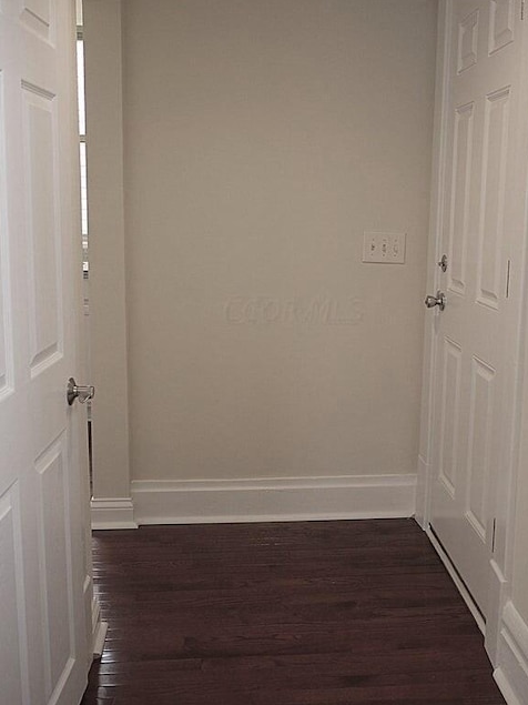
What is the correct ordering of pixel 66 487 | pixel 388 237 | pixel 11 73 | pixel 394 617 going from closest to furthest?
pixel 11 73, pixel 66 487, pixel 394 617, pixel 388 237

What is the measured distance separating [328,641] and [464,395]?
926 mm

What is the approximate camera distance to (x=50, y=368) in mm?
1747

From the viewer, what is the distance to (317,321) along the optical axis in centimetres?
312

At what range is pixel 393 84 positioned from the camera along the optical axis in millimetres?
2939

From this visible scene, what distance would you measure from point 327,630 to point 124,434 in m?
1.16

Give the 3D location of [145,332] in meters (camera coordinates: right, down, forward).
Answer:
(-0.48, -0.08, 3.10)

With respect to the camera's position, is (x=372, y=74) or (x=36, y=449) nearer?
(x=36, y=449)

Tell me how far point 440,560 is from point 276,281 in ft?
4.15

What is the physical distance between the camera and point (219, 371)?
10.3 ft

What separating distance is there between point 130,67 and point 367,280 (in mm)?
1268

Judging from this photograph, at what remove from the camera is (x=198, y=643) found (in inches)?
94.2

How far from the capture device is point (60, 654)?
190cm

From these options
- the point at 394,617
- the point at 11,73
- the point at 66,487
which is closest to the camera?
the point at 11,73

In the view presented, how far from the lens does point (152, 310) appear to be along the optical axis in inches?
121

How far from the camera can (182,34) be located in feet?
9.42

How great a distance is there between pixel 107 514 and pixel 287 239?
4.46 feet

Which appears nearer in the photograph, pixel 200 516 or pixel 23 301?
pixel 23 301

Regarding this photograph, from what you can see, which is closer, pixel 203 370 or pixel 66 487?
pixel 66 487

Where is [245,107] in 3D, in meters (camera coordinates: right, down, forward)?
(-0.07, -0.98, 2.94)

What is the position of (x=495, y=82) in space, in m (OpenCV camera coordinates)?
(0.72, -0.83, 2.25)

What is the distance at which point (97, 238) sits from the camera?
2958mm

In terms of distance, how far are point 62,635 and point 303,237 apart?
1.75 meters
